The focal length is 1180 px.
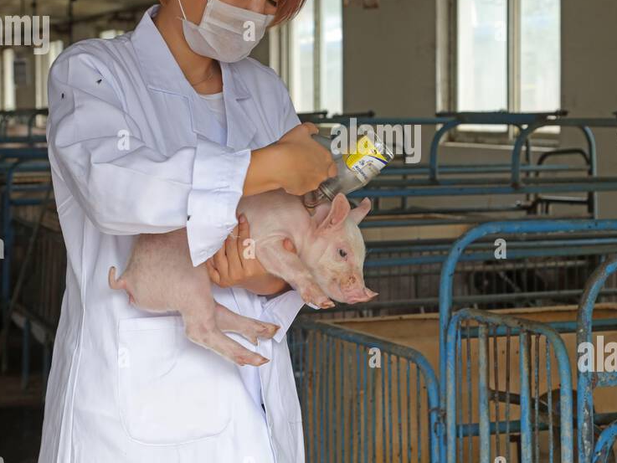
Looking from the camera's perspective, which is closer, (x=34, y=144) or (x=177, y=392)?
(x=177, y=392)

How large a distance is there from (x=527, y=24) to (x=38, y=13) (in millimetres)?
11257

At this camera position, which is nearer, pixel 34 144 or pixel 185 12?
pixel 185 12

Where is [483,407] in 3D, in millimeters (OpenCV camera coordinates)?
(386, 387, 2601)

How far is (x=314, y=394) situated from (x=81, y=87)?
6.62 ft

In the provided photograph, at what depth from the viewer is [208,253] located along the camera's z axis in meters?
1.26

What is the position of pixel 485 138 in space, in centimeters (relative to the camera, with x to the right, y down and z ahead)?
(156, -82, 1032)

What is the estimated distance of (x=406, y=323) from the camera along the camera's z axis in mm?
3616

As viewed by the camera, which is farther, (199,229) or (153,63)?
(153,63)

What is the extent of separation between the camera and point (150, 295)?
140 cm

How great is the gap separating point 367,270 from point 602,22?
4.81 meters

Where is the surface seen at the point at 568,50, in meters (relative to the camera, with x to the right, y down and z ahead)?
(2.02, -1.40, 9.02)

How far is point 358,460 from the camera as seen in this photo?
10.1ft

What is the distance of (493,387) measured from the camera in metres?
3.22

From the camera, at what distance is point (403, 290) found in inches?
217

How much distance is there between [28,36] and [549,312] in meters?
16.3

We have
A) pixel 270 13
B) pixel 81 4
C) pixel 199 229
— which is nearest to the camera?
pixel 199 229

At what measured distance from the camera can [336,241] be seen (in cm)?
133

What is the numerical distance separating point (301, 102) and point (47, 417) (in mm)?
12510

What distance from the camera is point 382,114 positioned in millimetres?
11913

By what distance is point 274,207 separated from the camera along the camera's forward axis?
134cm

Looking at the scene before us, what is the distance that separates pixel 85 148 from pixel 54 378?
0.43 metres

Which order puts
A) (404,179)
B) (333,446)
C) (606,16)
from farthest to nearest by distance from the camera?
(606,16) → (404,179) → (333,446)
